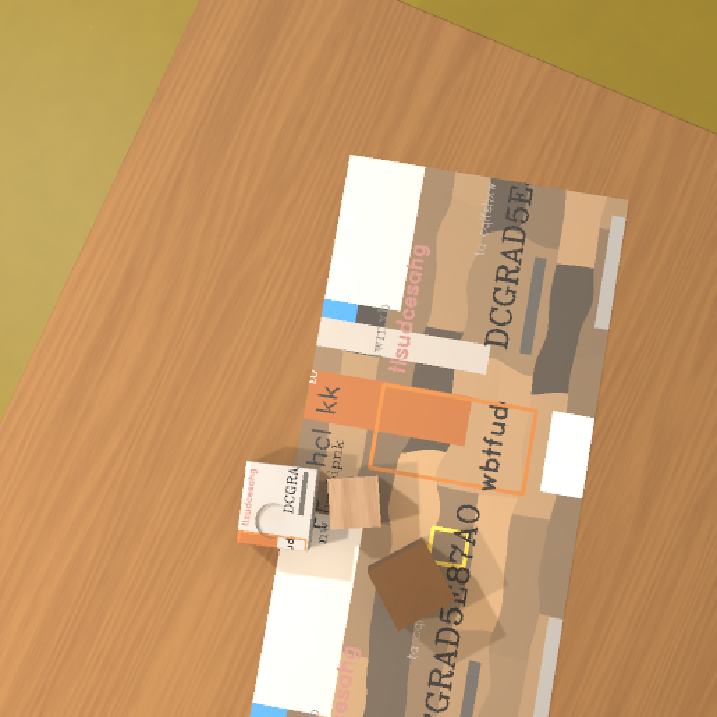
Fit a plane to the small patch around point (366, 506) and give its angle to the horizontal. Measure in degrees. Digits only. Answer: 0
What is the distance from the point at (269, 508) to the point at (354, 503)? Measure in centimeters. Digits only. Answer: 7.5
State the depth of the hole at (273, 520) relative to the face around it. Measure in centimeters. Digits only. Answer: 0.4
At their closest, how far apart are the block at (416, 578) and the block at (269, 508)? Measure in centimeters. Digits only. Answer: 5.5
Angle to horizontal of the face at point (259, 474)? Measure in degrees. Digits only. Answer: 0
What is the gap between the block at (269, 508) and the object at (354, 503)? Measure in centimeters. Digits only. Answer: 0.9
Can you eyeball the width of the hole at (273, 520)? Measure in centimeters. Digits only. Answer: 3.1
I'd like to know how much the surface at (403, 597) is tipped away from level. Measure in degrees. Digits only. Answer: 0
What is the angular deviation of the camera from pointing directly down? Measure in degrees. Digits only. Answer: 6
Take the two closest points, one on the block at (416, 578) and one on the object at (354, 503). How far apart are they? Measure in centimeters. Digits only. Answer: 2.8
